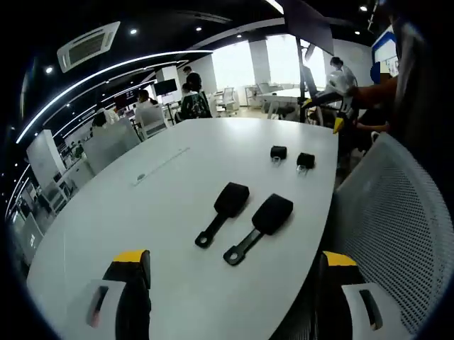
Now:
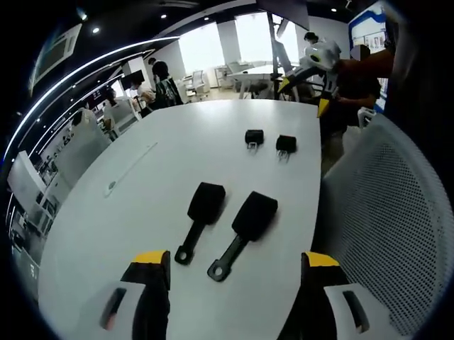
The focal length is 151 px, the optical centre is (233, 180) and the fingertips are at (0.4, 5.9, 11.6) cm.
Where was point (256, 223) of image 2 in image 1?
[273, 220]
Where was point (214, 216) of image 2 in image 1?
[237, 211]
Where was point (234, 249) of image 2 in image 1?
[251, 240]
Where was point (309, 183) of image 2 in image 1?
[322, 194]
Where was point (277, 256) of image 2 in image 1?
[289, 249]
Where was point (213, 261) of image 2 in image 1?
[230, 247]
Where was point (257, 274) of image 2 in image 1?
[268, 262]
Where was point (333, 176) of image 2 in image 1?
[343, 187]
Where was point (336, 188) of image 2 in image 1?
[345, 197]
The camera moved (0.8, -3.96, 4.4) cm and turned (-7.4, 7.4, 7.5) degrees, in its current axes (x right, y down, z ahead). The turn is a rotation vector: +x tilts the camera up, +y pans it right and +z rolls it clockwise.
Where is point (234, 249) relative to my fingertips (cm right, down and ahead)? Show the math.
Same point in image 1: (251, 240)
Lens distortion: too large to triangulate
Depth by eye ≈ 21.2 cm
Right of the camera ≈ 0.2 cm
Down from the camera ≈ 10.6 cm
From the fingertips = (right, down, depth) − fingertips = (0.2, 10.6, 21.2) − (0.4, 5.9, 11.6) = (-0.2, 4.7, 9.6) cm
Is that point where the fingertips would close? no
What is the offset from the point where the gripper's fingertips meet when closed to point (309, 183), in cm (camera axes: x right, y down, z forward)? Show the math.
Same point in image 1: (322, 194)
Lens distortion: large, but it mostly cancels out here
Without the rotation = (322, 194) rotated by (7.4, -7.4, -7.5) degrees = (297, 164)
Shift in y = 164 − 183 = -19 px
Pixels from centre = 164 − 180 = -16 px
Depth = (focal length × move down − pixels from centre × move ahead) ÷ shift = (151 × (-3.96) − (-16) × 4.4) ÷ (-19) = (-597.96 − (-70.4)) ÷ (-19) = -527.56 ÷ (-19) = 27.8 cm
Right of the camera ≈ 15.4 cm
Down from the camera ≈ 0.8 cm
From the fingertips = (right, down, depth) − fingertips = (15.4, 0.8, 27.8) − (0.4, 5.9, 11.6) = (15.0, -5.1, 16.2) cm
Is that point where the fingertips would close? no
